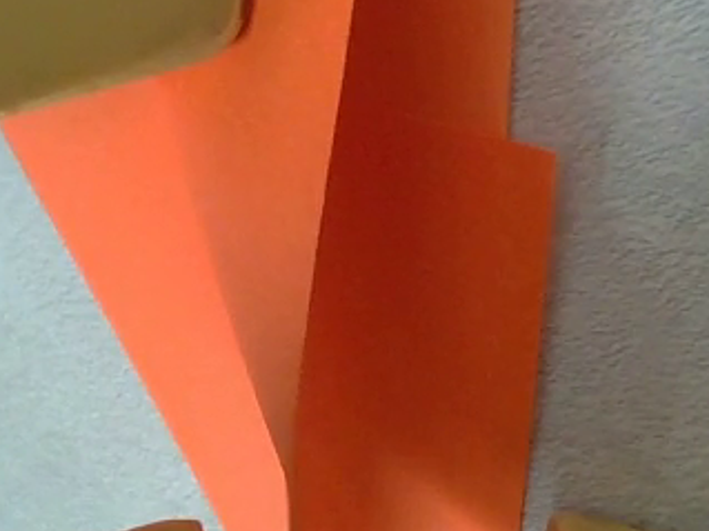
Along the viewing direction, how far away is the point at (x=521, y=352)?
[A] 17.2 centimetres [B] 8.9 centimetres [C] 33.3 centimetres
[B] 8.9 centimetres
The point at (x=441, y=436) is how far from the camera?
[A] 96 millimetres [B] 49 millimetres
[A] 96 millimetres
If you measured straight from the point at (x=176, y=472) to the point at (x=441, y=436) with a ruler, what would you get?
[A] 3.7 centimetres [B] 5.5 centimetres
[B] 5.5 centimetres
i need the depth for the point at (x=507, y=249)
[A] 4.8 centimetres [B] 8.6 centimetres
[B] 8.6 centimetres
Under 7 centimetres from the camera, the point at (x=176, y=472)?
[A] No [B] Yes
[A] No
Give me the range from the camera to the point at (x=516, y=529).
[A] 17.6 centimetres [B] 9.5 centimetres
[B] 9.5 centimetres
